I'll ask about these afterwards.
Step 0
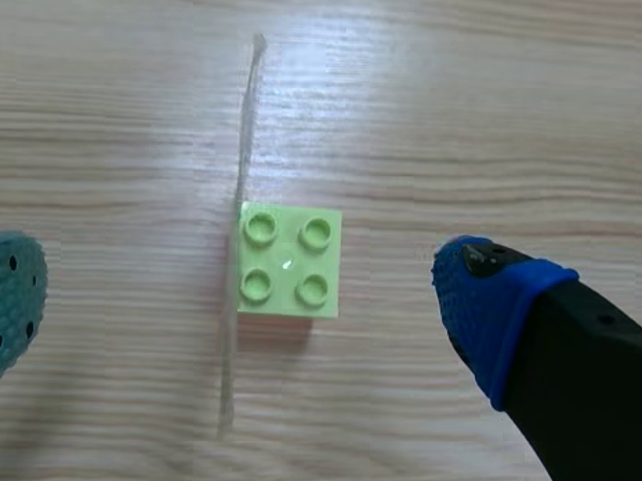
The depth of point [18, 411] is 169 mm.
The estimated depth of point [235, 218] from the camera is 197 mm.
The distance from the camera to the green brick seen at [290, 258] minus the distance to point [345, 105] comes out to -57 mm.
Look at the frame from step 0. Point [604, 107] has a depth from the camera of 241 mm.
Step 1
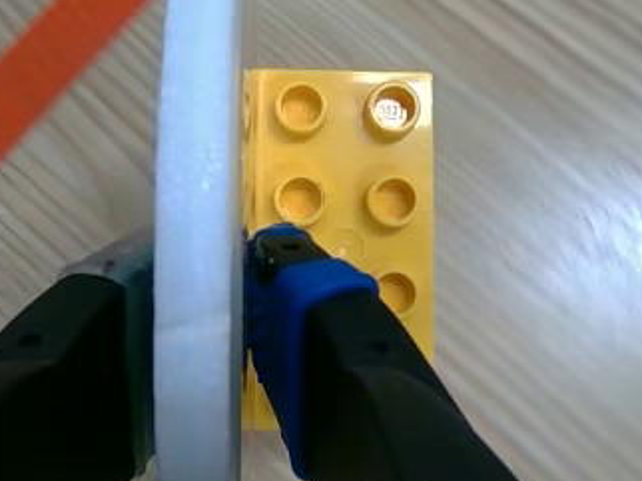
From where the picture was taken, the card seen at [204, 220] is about 80 mm away.
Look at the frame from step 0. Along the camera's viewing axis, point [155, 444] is 176 mm out.
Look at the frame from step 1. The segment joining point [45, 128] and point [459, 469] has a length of 152 mm.
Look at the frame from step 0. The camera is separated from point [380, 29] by 224 mm.
